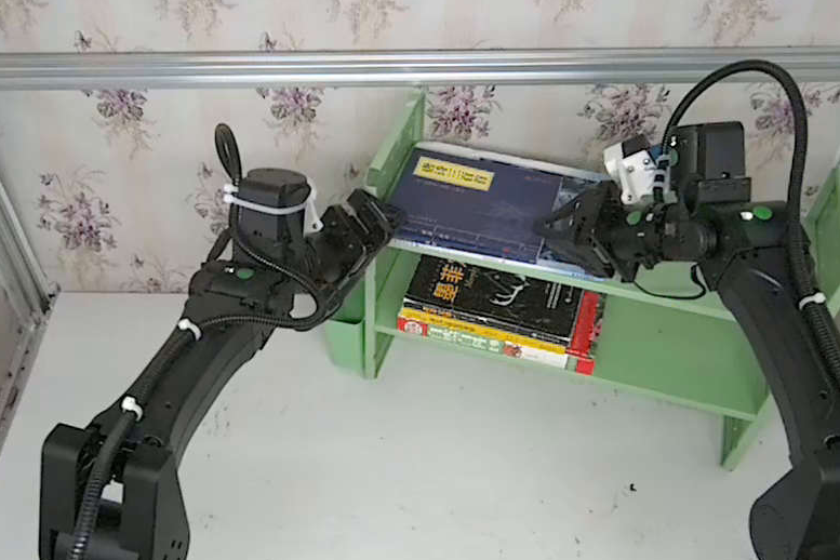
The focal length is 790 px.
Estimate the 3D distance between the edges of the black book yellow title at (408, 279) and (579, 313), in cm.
21.7
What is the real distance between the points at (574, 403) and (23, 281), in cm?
84.1
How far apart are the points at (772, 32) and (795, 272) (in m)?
0.525
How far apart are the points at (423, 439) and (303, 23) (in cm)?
55.9
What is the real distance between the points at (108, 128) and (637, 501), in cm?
87.4
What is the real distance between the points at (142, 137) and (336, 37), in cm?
31.3
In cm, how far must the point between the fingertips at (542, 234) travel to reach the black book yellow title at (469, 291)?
14.2
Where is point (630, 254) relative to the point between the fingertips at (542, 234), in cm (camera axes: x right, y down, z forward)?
7.0, 3.7, -9.5
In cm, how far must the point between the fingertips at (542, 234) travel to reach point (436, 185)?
14.6
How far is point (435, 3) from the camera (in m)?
0.981
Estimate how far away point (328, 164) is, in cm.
111.3
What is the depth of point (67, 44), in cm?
101.6
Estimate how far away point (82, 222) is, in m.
1.194
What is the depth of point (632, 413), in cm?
110.9
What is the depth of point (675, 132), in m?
0.730
